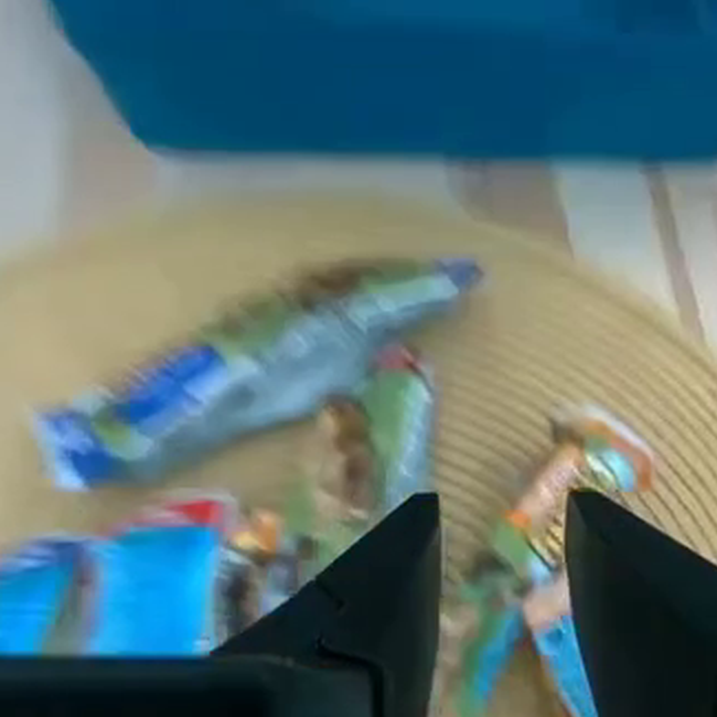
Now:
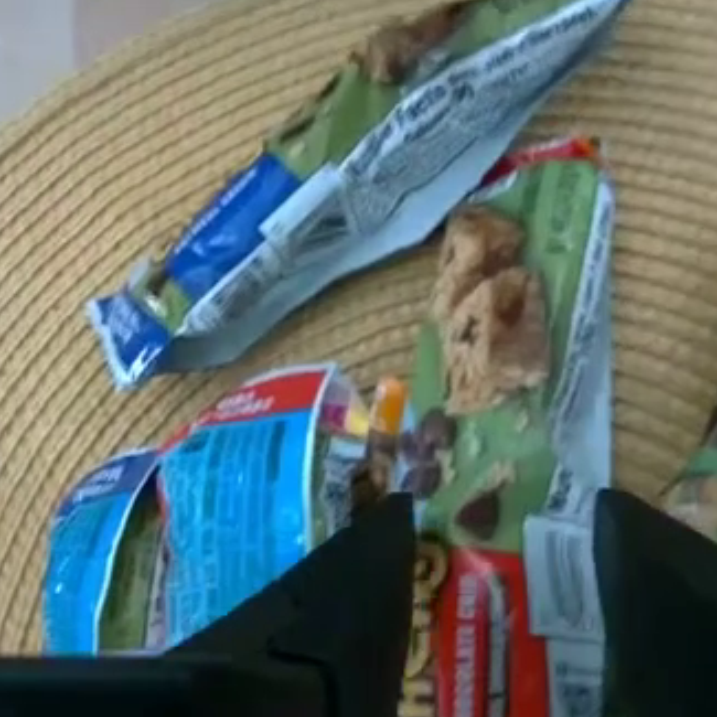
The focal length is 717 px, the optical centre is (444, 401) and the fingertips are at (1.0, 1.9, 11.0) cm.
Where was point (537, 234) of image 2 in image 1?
[382, 427]
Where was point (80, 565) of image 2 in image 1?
[15, 619]
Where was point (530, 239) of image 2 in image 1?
[377, 429]
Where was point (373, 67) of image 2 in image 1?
[292, 301]
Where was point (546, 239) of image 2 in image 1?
[387, 431]
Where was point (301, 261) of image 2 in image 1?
[220, 419]
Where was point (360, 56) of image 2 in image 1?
[283, 292]
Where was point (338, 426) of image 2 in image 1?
[230, 539]
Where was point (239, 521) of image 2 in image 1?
[153, 599]
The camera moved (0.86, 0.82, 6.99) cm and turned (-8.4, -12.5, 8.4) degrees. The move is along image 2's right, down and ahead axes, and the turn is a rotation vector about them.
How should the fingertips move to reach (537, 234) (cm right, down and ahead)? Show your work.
In image 1: (382, 427)
Lens distortion: small
Corrected for the turn = (382, 427) rotated by (8.4, 12.5, -8.4) degrees = (536, 319)
Parallax in y = 319 - 234 = 85 px
Pixels from centre = 319 - 401 = -82 px
Depth = (focal length * move down - pixels from centre * move ahead) / parallax = (717 * 0.82 - (-82) * 6.99) / 85 = (587.94 - (-573.18)) / 85 = 1161.12 / 85 = 13.7 cm
Right of the camera = (x - centre x) * depth / focal length = (537 - 444) * 13.7 / 717 = 1.8 cm
Down from the camera = (y - centre y) * depth / focal length = (234 - 401) * 13.7 / 717 = -3.2 cm
From the fingertips = (right, down, depth) - fingertips = (1.8, -3.2, 13.7) - (1.0, 1.9, 11.0) = (0.8, -5.1, 2.7) cm
Would closing now pinch that exact spot? no
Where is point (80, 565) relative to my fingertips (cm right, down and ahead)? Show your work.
In image 1: (15, 619)
Lens distortion: small
Corrected for the turn = (15, 619) rotated by (8.4, 12.5, -8.4) degrees = (240, 536)
Parallax in x = 240 - 80 = 160 px
Pixels from centre = 240 - 444 = -204 px
Depth = (focal length * move right - pixels from centre * move ahead) / parallax = (717 * 0.86 - (-204) * 6.99) / 160 = (616.62 - (-1425.96)) / 160 = 2042.58 / 160 = 12.8 cm
Right of the camera = (x - centre x) * depth / focal length = (80 - 444) * 12.8 / 717 = -6.5 cm
Down from the camera = (y - centre y) * depth / focal length = (565 - 401) * 12.8 / 717 = 2.9 cm
From the fingertips = (right, down, depth) - fingertips = (-6.5, 2.9, 12.8) - (1.0, 1.9, 11.0) = (-7.5, 1.0, 1.8) cm
Would closing now pinch that exact spot? no
